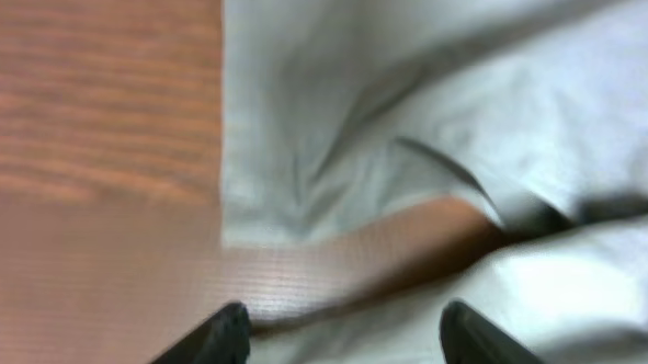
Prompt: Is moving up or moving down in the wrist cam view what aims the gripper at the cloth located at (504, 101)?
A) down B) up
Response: B) up

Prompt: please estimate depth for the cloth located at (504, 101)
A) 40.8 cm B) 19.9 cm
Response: B) 19.9 cm

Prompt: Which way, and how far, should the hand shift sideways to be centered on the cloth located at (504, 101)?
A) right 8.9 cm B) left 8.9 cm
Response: A) right 8.9 cm

